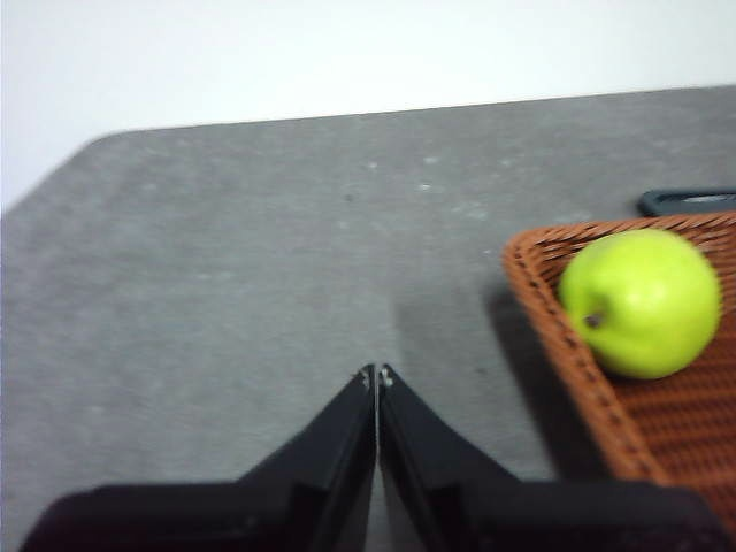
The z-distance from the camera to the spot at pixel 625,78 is 76.5 cm.
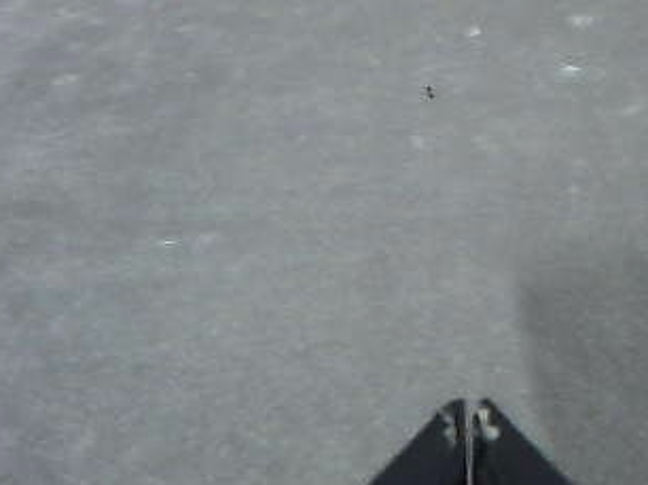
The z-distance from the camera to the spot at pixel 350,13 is 63.0 cm.
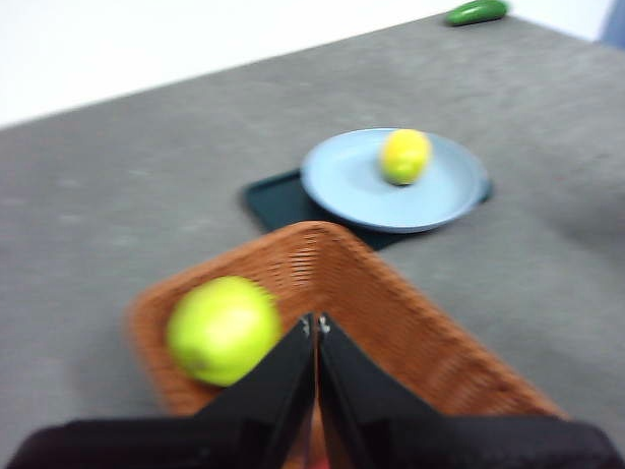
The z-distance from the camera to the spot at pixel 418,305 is 35.1 cm.
